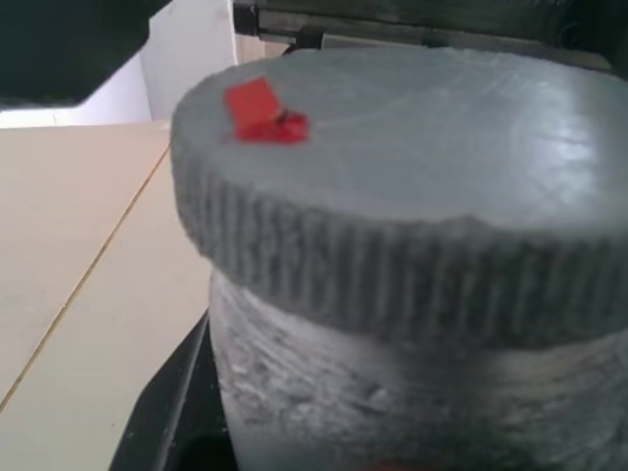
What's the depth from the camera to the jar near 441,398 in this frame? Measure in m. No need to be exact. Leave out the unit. 0.05
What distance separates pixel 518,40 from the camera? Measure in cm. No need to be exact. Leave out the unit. 9
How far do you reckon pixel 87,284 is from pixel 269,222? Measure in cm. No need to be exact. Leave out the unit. 41
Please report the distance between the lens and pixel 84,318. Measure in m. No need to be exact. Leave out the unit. 0.38
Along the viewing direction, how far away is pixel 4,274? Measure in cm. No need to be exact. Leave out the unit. 43
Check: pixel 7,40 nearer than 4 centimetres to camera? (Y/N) N
